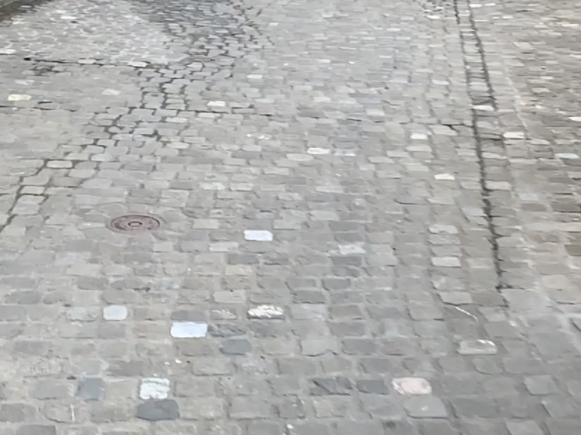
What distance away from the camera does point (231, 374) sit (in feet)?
9.59

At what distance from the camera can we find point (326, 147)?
4.75m

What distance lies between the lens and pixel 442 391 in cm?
289

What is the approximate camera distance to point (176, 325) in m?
3.16

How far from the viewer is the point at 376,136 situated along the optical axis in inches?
195

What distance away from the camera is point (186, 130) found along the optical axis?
16.1ft

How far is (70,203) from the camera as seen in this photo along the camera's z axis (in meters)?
4.01

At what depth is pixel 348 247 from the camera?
146 inches

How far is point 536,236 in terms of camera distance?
12.7ft

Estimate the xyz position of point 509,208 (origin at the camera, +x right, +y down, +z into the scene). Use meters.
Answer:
(0.75, -0.03, 4.14)
